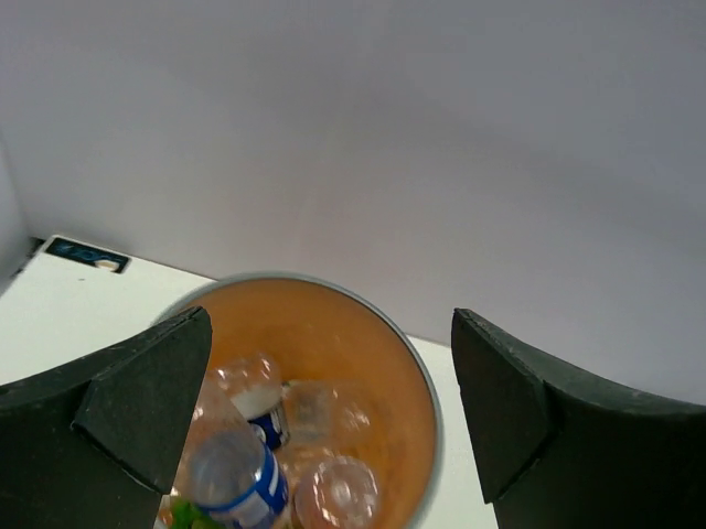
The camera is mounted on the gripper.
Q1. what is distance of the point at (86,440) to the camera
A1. approximately 7.9 centimeters

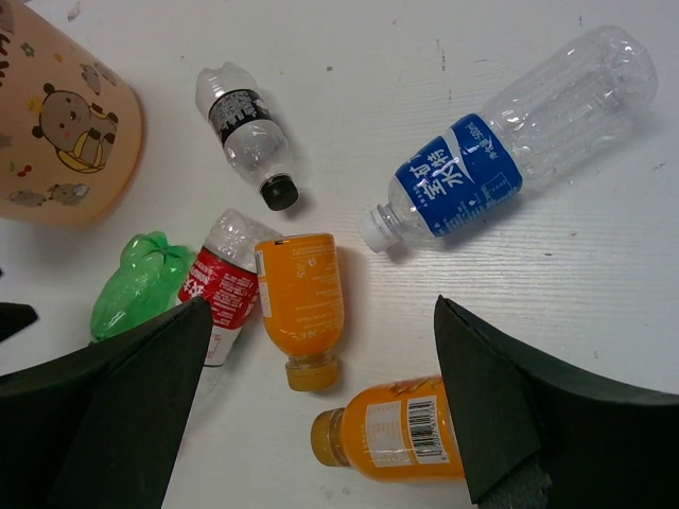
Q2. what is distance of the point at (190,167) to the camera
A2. approximately 45.7 centimeters

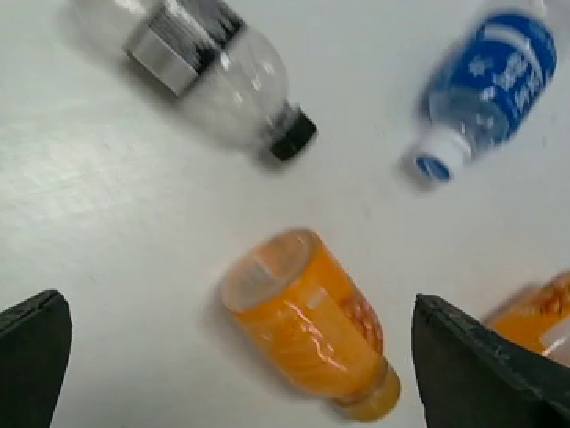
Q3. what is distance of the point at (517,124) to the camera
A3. approximately 39.8 centimeters

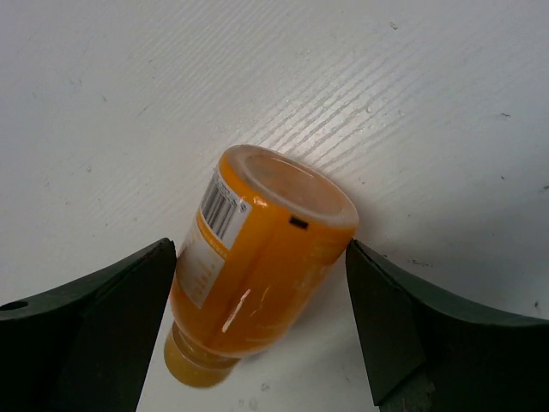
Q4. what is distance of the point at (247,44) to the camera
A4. approximately 18.3 centimeters

